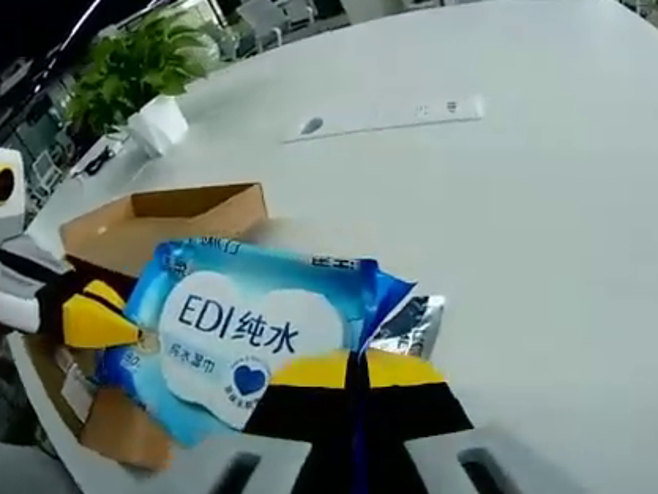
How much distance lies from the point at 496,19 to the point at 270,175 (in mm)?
582

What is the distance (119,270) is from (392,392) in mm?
297

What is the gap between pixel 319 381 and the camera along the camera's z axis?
0.091 metres

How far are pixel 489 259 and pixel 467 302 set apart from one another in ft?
0.133

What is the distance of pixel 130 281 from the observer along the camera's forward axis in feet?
0.880

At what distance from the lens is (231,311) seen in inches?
6.27

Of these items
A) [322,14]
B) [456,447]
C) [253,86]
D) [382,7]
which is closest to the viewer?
[456,447]

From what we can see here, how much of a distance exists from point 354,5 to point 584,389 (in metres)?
3.225

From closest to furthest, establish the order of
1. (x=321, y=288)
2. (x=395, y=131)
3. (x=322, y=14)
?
(x=321, y=288) < (x=395, y=131) < (x=322, y=14)

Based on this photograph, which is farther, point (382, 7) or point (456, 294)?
point (382, 7)

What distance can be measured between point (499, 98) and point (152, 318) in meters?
0.433

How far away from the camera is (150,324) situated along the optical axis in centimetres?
17.3

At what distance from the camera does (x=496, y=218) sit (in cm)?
25.8

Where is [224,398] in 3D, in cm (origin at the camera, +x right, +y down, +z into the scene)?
(-4.9, 7.2, 14.0)

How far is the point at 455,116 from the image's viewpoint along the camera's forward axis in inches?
14.39

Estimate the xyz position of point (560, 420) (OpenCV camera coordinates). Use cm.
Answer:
(13.8, 11.4, 14.8)

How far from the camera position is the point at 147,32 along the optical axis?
0.550m

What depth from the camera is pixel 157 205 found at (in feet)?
1.489

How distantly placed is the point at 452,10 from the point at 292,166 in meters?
0.640

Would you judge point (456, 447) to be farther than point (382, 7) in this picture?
No

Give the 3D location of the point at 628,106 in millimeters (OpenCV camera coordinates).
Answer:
(360, -157, 250)

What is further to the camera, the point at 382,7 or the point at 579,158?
the point at 382,7

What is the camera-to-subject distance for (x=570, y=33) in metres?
0.389
